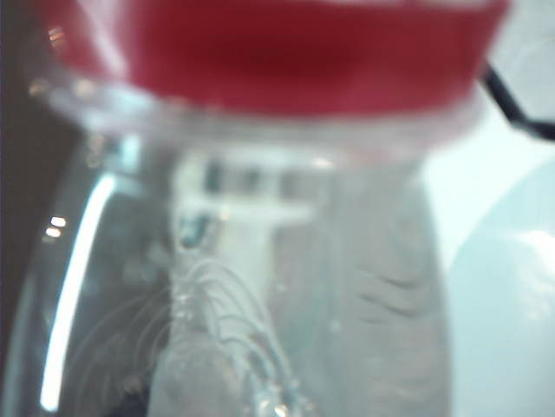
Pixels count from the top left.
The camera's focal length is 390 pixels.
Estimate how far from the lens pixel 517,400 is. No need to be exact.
Close to 17cm.
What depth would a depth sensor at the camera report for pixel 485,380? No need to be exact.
19cm or so.
